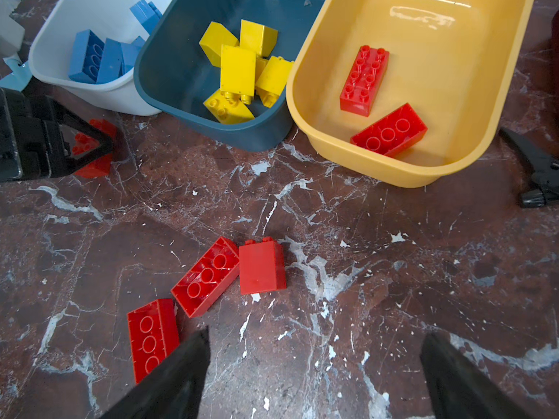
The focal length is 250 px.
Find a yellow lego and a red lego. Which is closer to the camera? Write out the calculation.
Yellow lego: at (216, 37), depth ≈ 28.2 cm
Red lego: at (358, 93), depth ≈ 24.8 cm
Compare the depths: 24.8 < 28.2
Closer to the camera: red lego
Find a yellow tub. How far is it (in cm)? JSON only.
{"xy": [448, 30], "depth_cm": 27.4}
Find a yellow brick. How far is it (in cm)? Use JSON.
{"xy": [230, 113], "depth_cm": 26.4}
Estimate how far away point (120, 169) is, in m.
0.296
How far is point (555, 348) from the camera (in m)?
0.188
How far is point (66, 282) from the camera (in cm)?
26.6
